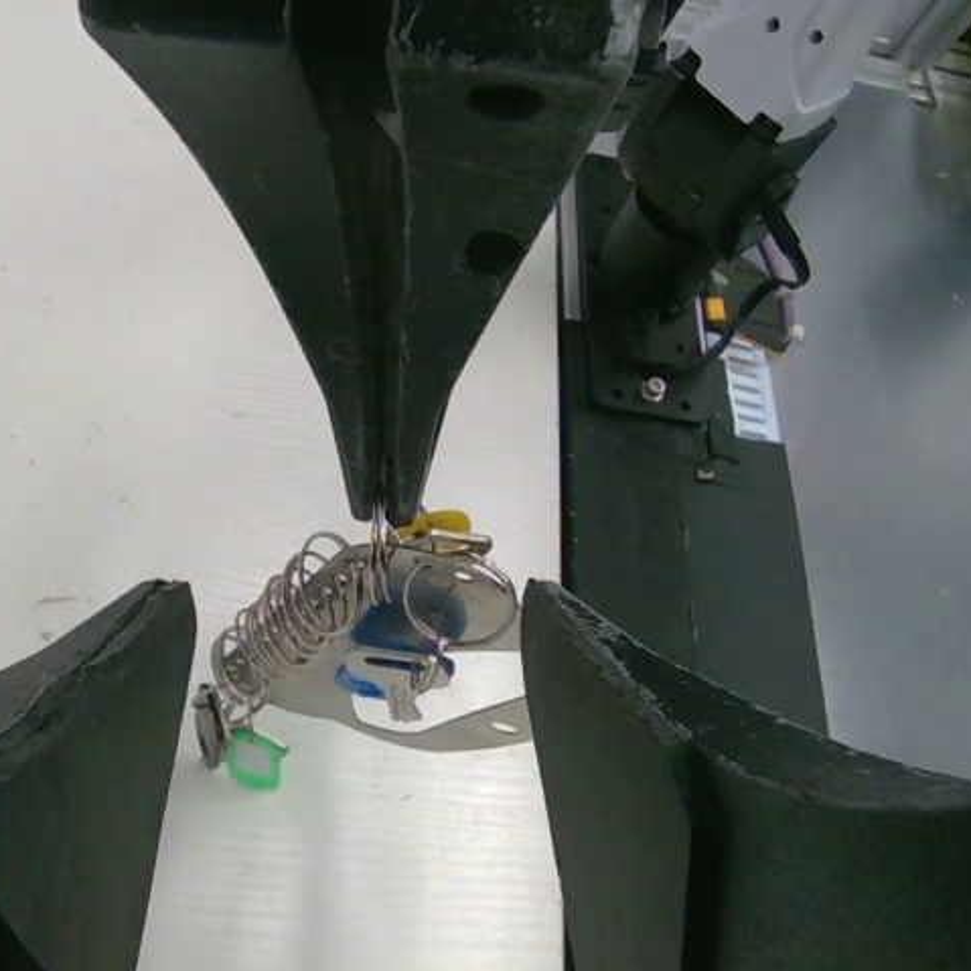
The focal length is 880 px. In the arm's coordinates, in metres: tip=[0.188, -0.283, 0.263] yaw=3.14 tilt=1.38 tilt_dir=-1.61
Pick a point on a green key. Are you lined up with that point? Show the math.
Green key: at (258, 751)
Where the gripper would land if lowered straight down: (255, 820)
Error right in the picture ≈ -0.001 m
Error up in the picture ≈ 0.027 m
Picture right, in the arm's axes = (cos(yaw), sin(yaw)) = (cos(3.14), sin(3.14)) = (-1.000, 0.002)
Picture up, in the arm's axes = (-sin(yaw), cos(yaw)) = (-0.002, -1.000)
Move = error right * picture right + error up * picture up = -0.001 * (-1.000, 0.002) + 0.027 * (-0.002, -1.000) = (0.001, -0.027) m
New position = tip + move = (0.188, -0.283) + (0.001, -0.027) = (0.189, -0.310) m
Length of the move = sqrt(0.001^2 + (-0.027)^2) = 0.027 m
Lined up (within 0.02 m)? 0.027 >= 0.02, so no
